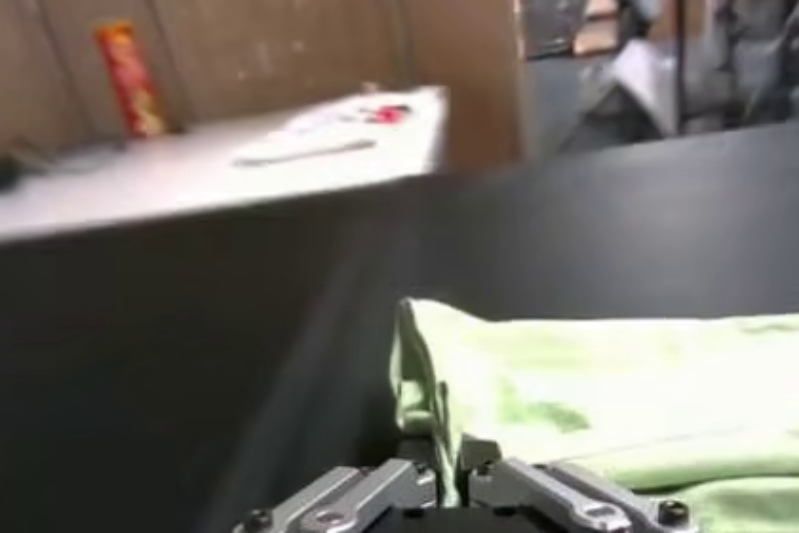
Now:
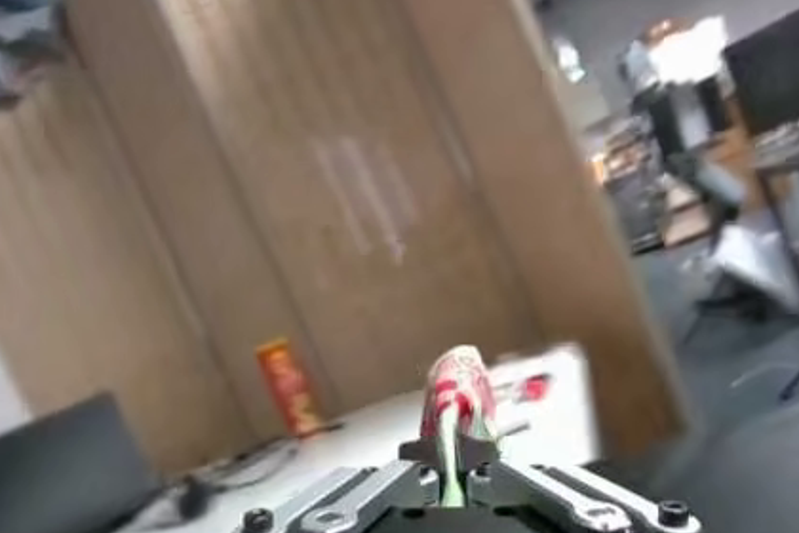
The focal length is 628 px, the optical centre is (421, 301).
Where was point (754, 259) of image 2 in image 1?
[647, 80]
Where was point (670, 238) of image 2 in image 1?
[578, 47]
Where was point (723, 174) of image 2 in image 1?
out of view
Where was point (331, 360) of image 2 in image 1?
[186, 65]
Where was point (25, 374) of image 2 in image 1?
out of view
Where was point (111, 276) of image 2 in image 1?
out of view
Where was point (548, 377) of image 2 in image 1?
[407, 109]
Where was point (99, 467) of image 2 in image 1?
out of view
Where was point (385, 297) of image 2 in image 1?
[255, 4]
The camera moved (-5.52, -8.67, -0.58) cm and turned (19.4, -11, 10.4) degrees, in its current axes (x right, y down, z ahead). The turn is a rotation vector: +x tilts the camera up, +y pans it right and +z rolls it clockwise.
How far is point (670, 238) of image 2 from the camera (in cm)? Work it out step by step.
Match in image 1: (578, 47)
Lens distortion: small
Without the rotation = (578, 47) rotated by (-19.4, 11, -10.4) degrees = (666, 230)
Shift in y = 230 - 238 = -8 px, too small to triangulate
Depth ≈ 569.7 cm
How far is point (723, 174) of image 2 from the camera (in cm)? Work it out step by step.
Match in image 1: out of view, so can't triangulate
Depth ≈ 356.8 cm
